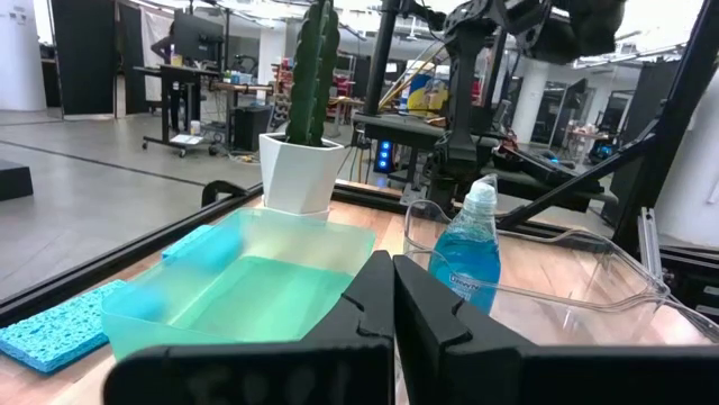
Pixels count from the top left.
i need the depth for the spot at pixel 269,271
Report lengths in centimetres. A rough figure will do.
48 cm
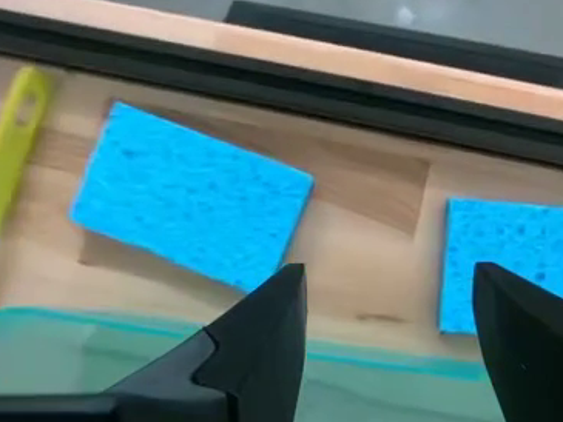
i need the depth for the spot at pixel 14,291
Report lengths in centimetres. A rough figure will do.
27 cm
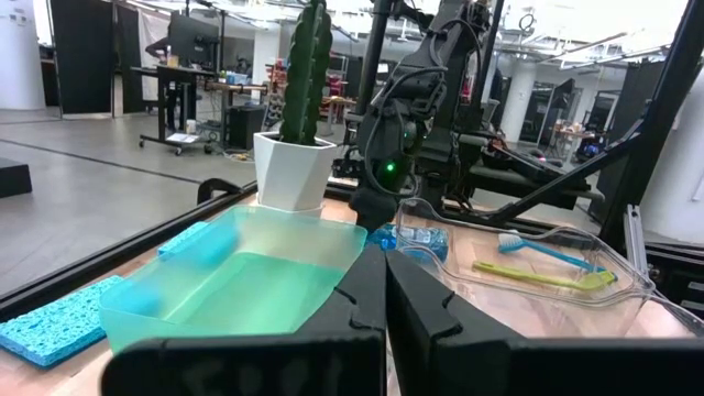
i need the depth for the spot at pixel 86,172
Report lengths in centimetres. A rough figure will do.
289 cm
